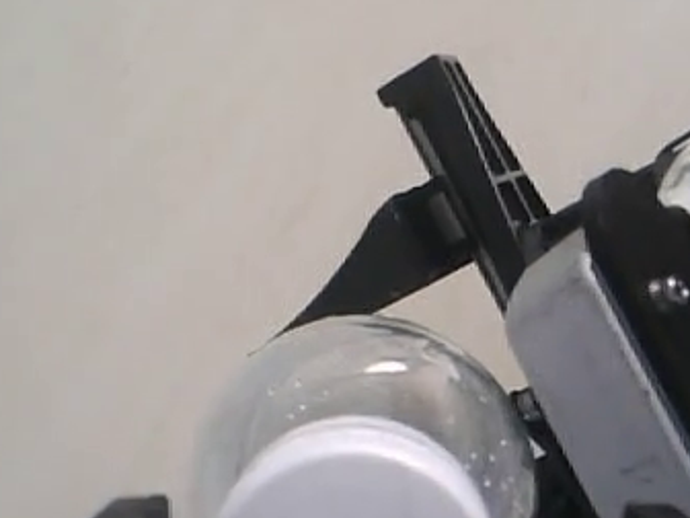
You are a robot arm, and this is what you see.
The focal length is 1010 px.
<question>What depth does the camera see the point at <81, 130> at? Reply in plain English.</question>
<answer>The point at <81, 130> sits about 0.427 meters away.</answer>
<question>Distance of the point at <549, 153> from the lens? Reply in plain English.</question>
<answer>The camera is 0.383 meters from the point at <549, 153>.</answer>
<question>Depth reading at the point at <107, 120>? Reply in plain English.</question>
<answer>Somewhere near 0.426 meters.</answer>
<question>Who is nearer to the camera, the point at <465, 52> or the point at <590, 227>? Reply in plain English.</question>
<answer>The closer one is the point at <590, 227>.</answer>
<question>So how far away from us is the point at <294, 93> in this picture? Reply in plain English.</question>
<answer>About 0.413 meters.</answer>
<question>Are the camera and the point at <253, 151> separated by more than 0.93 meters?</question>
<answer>No.</answer>
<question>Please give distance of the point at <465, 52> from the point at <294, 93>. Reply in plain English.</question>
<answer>That's roughly 0.070 meters.</answer>
